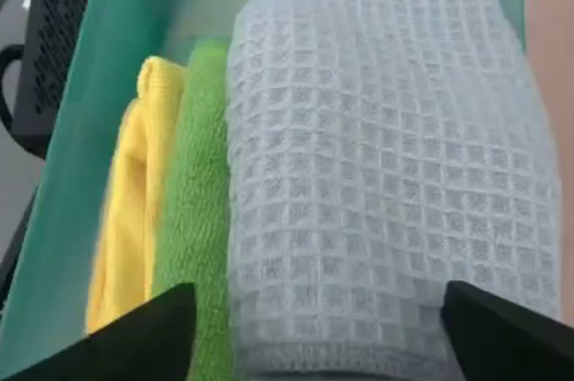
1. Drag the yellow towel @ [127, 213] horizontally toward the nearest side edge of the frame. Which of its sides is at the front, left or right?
Left.
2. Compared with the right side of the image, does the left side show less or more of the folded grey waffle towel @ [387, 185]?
Less.
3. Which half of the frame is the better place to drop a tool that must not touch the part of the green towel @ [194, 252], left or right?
Right.
